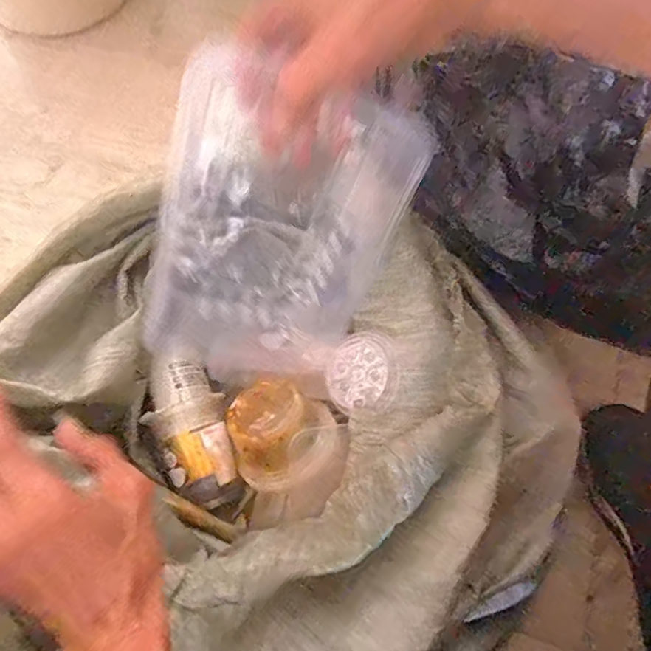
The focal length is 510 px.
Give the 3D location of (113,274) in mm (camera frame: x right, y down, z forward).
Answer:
(-206, -50, 495)

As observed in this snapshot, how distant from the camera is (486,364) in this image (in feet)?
1.572

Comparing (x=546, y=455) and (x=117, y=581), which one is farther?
(x=546, y=455)

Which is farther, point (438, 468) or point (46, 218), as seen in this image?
point (46, 218)

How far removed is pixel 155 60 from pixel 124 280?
455 mm

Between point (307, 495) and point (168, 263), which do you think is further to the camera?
point (307, 495)

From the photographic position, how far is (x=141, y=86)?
2.504ft

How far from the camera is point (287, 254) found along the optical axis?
0.405m

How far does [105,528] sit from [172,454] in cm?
25.5

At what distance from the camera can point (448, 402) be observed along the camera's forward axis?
18.91 inches

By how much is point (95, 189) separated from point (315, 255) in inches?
18.24

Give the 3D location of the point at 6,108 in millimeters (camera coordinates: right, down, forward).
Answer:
(-472, -322, 754)

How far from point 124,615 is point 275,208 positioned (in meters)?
0.271

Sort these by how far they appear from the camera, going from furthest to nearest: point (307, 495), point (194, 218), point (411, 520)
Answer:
point (307, 495) → point (411, 520) → point (194, 218)

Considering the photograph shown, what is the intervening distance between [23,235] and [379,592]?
0.630 m

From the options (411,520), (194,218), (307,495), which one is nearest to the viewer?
(194,218)

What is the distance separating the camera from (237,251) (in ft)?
1.290

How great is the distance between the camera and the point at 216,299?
41.5 centimetres

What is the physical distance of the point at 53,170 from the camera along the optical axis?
28.66 inches

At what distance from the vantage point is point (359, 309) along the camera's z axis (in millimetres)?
520

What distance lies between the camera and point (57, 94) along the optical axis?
76.7 cm

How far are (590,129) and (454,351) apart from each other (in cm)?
21.3

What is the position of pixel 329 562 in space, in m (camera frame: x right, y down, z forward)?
(0.003, 0.192, 0.413)
